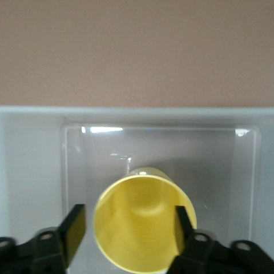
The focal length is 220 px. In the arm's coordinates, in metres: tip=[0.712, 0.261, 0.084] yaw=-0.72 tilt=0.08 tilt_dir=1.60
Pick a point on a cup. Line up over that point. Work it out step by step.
Cup: at (142, 225)
Going straight down, the gripper lands at: (139, 192)
Offset right in the image ≈ 0.004 m
Offset up in the image ≈ -0.029 m
Image right, in the arm's axes = (cos(yaw), sin(yaw)) = (cos(-0.72), sin(-0.72)) = (0.752, -0.659)
Image up, in the arm's axes = (-sin(yaw), cos(yaw)) = (0.659, 0.752)
Move = offset right × image right + offset up × image up = 0.004 × (0.752, -0.659) + (-0.029) × (0.659, 0.752) = (-0.016, -0.024) m
New position = tip + move = (0.712, 0.261) + (-0.016, -0.024) = (0.696, 0.237) m
Length of the move = √((-0.016)² + (-0.024)²) = 0.029 m
Lined up to begin with (within 0.02 m)? 0.029 ≥ 0.02, so no
